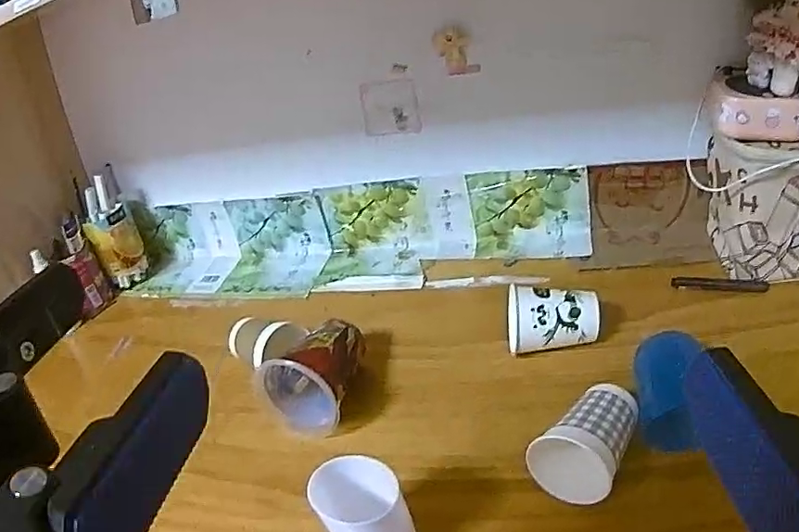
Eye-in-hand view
If the blue cup at column 663, row 361 is handed over to where the translucent white cup at column 354, row 494 sits, which way does it travel in the image, right or left?
left
Which of the translucent white cup at column 354, row 494 or the blue cup at column 663, row 361 would come nearer the other if slid rightward in the camera's view?
the translucent white cup
